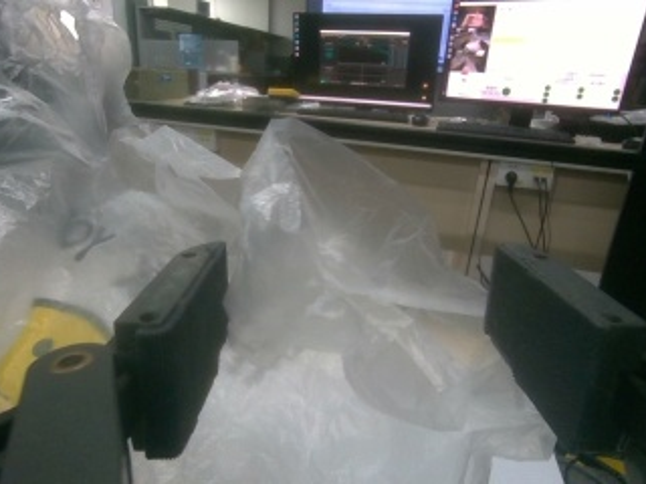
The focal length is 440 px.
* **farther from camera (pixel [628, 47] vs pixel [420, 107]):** Pixel [420, 107].
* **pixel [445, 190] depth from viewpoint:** 1.6 m.
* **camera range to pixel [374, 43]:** 1.7 m.
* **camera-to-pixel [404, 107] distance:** 1.8 m.
